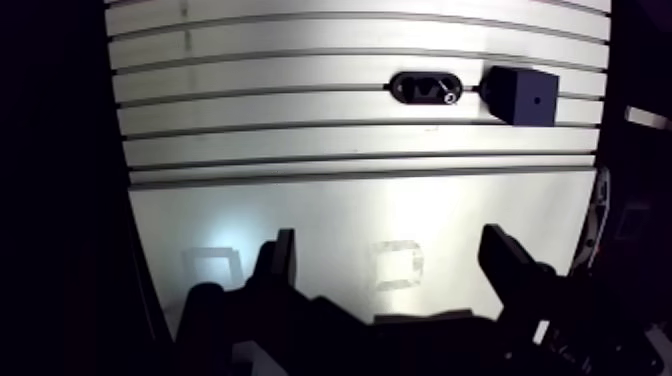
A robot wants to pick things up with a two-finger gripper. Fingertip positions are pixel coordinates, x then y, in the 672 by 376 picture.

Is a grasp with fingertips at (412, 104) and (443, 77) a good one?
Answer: No

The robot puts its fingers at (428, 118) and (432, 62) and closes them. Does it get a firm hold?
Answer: Yes

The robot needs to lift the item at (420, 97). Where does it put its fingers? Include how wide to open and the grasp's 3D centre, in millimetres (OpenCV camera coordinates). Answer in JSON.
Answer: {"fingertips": [[427, 111], [428, 69]], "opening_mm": 60, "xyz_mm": [147, -140, 503]}

